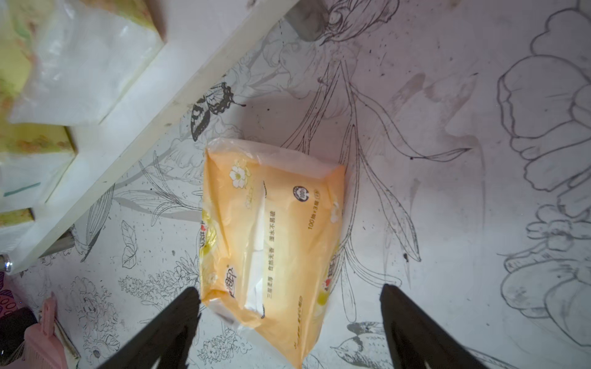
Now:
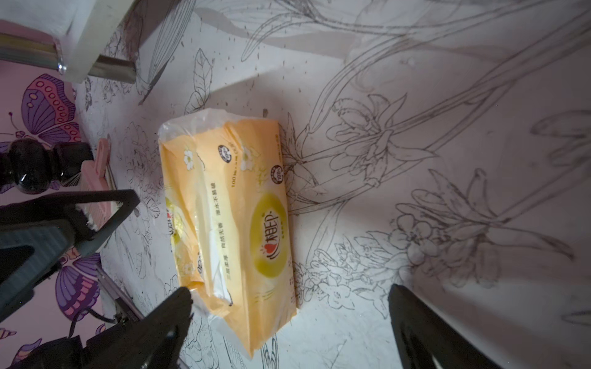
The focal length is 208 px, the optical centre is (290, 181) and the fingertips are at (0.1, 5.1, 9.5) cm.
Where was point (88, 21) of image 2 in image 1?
[41, 240]
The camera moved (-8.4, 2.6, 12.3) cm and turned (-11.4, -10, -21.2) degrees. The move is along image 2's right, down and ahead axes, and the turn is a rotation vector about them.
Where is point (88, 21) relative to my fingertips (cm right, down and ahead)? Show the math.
In image 1: (41, 240)
Lens distortion: small, but non-square pixels can throw off triangulation
Depth ≈ 15.1 cm
Right of the camera ≈ -14.8 cm
Down from the camera ≈ -10.9 cm
Offset = (right, down, depth) − fingertips = (-14.8, -10.9, 15.1) − (0.1, 5.1, 9.5) = (-14.9, -16.0, 5.6) cm
Between the fingers? no
